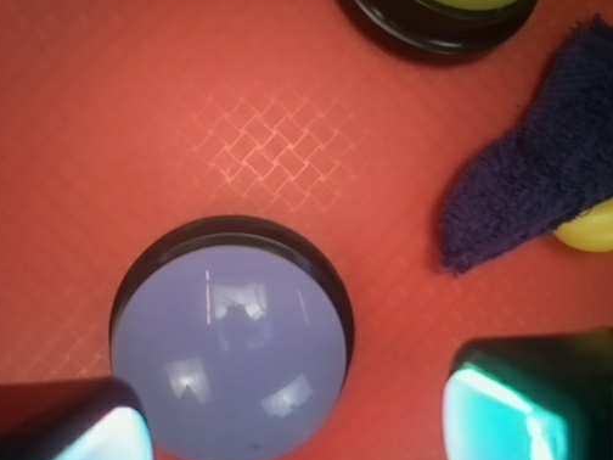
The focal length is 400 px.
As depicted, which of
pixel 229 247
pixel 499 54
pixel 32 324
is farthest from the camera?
pixel 499 54

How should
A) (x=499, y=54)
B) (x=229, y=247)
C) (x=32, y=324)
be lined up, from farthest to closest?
1. (x=499, y=54)
2. (x=32, y=324)
3. (x=229, y=247)

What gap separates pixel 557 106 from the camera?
5.98 inches

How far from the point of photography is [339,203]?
0.512 feet

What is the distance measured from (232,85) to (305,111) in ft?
0.093

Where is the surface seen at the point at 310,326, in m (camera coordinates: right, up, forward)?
(0.001, -0.030, 0.122)

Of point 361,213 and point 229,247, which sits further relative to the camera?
point 361,213

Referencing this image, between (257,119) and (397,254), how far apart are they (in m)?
0.075

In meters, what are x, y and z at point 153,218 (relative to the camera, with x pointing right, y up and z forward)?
(-0.056, 0.004, 0.147)

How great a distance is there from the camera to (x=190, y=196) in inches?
5.84

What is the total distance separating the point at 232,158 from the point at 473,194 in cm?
8.9

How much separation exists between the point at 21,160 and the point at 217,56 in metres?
0.080

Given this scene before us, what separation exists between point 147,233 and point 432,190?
0.363ft

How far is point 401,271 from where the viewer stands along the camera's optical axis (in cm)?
16.0

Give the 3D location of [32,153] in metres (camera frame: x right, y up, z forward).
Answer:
(-0.099, 0.028, 0.141)

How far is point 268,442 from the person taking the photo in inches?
4.76

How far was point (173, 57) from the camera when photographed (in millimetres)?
147

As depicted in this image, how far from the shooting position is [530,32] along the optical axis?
16.6 centimetres

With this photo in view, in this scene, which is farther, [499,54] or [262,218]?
[499,54]

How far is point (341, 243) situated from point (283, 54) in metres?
0.074

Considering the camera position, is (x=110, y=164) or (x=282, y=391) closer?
(x=282, y=391)

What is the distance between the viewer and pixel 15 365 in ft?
0.463

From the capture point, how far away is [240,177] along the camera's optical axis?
151 millimetres
